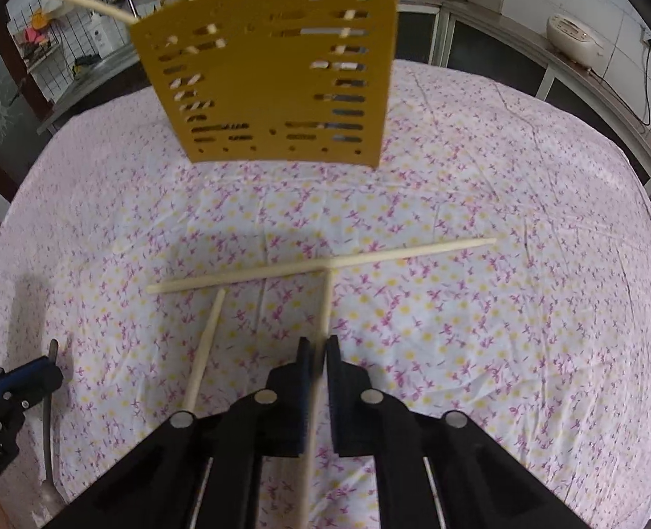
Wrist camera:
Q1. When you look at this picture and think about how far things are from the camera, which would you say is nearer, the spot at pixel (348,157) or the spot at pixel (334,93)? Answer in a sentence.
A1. The closer one is the spot at pixel (334,93).

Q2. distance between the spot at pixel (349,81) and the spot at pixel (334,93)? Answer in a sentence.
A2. I get 0.011 metres.

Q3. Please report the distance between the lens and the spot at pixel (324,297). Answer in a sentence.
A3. I'd estimate 0.141 metres.

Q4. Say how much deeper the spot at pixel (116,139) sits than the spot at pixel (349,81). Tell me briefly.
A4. Close to 0.094 metres.

